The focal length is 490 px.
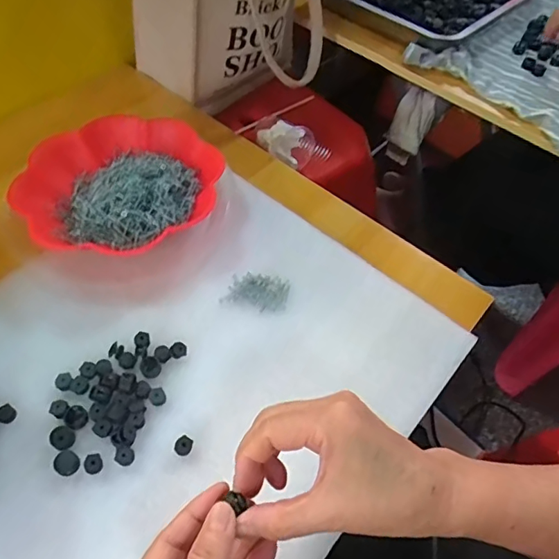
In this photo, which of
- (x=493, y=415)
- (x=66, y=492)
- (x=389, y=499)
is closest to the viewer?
(x=389, y=499)

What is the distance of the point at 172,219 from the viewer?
50.3 cm

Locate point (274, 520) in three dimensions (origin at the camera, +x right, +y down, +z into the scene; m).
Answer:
(-0.003, 0.136, 0.272)

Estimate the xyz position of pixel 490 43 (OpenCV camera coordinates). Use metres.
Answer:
(0.291, -0.326, 0.670)

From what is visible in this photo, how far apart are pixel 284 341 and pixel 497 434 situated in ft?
2.170

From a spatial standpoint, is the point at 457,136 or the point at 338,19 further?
the point at 457,136

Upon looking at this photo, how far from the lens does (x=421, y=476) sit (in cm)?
28.4

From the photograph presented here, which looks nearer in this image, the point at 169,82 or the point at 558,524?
the point at 558,524

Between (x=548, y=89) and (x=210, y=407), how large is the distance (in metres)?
0.578

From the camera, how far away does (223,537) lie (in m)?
0.269

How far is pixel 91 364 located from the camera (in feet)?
1.405

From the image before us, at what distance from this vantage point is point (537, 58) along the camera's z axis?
65.0 cm

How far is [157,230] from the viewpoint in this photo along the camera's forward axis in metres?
0.497

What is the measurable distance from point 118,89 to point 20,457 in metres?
0.564

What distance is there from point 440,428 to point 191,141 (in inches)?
21.36

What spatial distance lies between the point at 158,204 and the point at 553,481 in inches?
16.35

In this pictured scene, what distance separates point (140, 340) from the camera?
444 millimetres

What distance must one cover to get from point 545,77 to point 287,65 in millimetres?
388

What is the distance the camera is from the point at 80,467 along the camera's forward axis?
1.257 feet

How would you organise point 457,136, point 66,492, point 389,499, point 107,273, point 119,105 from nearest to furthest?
point 389,499, point 66,492, point 107,273, point 119,105, point 457,136

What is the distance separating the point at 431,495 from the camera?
281 mm

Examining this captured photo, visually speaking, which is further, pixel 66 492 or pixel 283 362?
pixel 283 362

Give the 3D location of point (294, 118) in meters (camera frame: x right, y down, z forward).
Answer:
(0.022, -0.233, 0.701)
